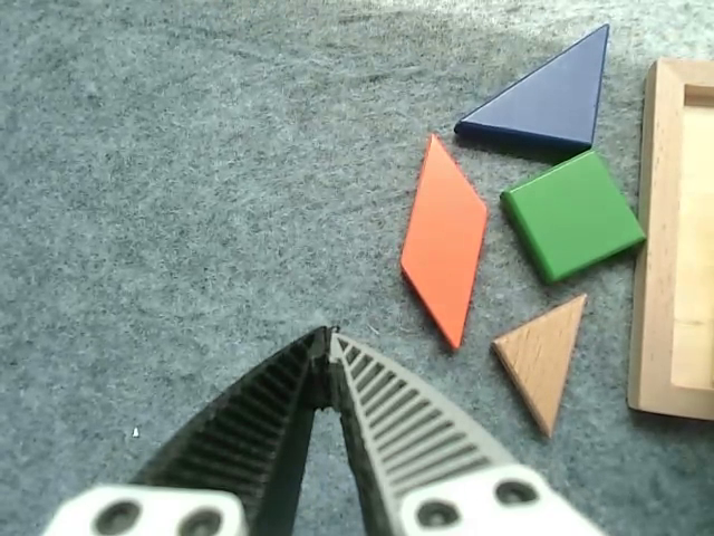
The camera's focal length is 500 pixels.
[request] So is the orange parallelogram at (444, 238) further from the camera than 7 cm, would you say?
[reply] Yes.
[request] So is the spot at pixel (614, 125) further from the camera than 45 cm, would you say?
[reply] No.
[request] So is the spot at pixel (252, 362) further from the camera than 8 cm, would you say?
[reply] Yes.
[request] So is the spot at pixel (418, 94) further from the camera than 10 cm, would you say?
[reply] Yes.
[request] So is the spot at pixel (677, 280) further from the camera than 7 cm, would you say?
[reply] Yes.
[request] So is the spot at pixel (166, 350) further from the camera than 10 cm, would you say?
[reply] Yes.
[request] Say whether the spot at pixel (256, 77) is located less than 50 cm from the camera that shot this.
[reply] Yes.
